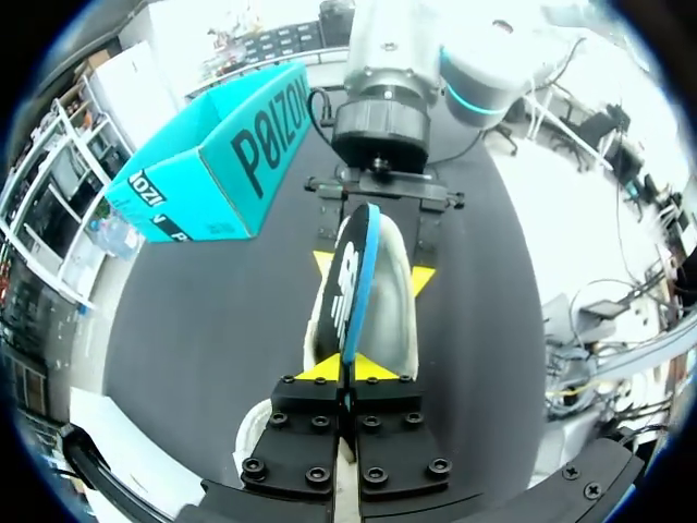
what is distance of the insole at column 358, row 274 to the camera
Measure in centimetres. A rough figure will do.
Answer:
10 centimetres
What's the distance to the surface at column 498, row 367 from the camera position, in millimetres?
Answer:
196 millimetres
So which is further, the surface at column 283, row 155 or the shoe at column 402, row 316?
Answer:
The surface at column 283, row 155
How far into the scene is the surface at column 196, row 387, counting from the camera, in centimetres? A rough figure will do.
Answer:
21 centimetres
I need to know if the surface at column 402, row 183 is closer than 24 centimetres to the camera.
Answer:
Yes
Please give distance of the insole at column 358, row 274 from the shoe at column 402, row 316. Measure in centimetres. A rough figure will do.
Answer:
5 centimetres
